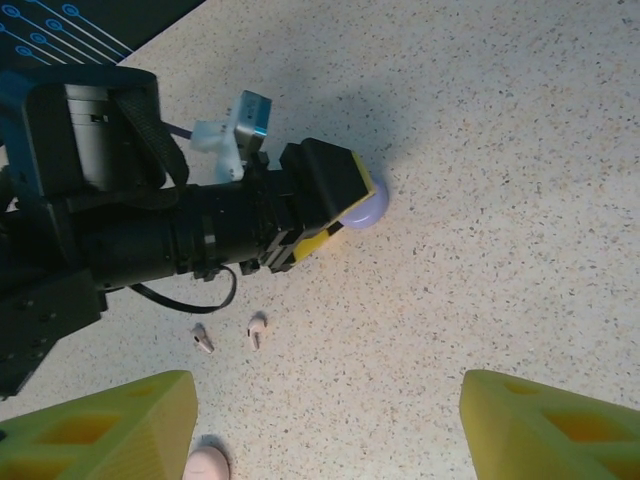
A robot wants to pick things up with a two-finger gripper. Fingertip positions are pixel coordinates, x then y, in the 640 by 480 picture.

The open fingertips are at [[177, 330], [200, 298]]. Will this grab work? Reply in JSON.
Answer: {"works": false, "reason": "misses"}

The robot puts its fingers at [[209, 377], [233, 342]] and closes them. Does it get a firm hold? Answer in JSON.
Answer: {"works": false, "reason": "misses"}

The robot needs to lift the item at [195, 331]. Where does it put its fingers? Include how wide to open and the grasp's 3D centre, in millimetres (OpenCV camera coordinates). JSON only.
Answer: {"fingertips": [[197, 348], [213, 329]], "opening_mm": 31, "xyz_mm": [-122, 100, 410]}

